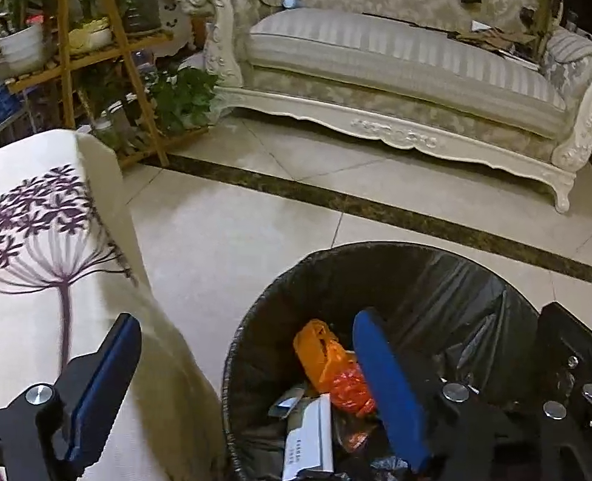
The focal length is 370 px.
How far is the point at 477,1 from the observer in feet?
4.476

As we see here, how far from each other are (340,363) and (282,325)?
61 millimetres

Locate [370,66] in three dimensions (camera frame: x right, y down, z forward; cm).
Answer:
(28.1, -60.9, 120.4)

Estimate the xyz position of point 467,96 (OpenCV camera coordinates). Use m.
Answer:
(0.630, -0.500, 1.161)

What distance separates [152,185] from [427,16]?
4.932ft

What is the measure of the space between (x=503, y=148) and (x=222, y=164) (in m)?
1.110

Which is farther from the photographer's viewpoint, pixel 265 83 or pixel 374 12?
pixel 374 12

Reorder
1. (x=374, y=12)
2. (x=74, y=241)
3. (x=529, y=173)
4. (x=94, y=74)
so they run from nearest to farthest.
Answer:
(x=74, y=241) → (x=94, y=74) → (x=529, y=173) → (x=374, y=12)

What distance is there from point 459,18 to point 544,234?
1.084m

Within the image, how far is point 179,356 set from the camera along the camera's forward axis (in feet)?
0.790

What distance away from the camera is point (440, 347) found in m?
0.318

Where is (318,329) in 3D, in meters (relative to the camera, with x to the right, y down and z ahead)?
(0.020, 0.076, 0.314)

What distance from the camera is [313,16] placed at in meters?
1.286

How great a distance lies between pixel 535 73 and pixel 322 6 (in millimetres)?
1078

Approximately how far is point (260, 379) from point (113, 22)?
109.4 centimetres

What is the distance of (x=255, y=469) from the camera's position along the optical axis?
19.2cm

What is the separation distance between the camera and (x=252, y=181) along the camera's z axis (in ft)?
4.244

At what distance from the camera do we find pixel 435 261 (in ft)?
1.070

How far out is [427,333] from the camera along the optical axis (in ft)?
1.069

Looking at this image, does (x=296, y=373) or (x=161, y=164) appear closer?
(x=296, y=373)

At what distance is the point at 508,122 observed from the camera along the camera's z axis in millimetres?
1182

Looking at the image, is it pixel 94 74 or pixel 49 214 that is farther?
pixel 94 74

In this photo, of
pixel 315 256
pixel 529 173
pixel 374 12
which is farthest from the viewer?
pixel 374 12
